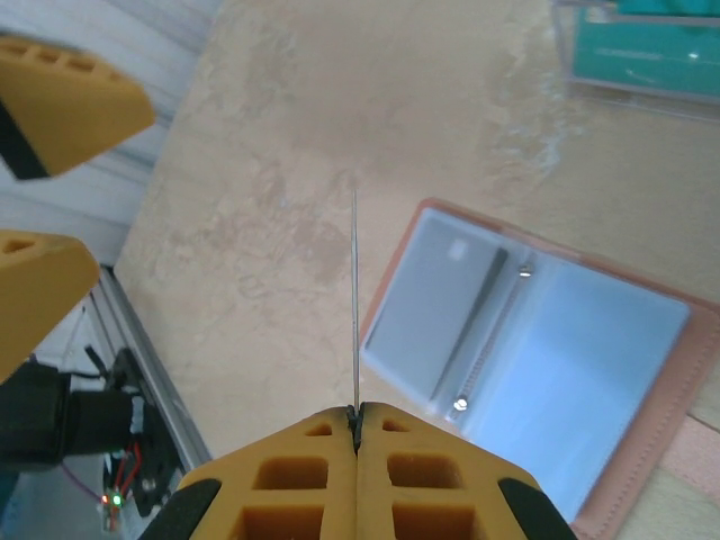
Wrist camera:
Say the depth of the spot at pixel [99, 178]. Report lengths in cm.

~64.3 cm.

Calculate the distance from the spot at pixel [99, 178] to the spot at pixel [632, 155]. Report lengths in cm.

~67.5 cm.

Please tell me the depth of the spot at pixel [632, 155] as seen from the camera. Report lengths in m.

~0.196 m.

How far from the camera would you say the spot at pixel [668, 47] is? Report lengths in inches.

~6.8 in.

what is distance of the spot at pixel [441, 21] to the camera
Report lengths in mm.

~297 mm.

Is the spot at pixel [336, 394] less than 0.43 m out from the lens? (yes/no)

Yes.

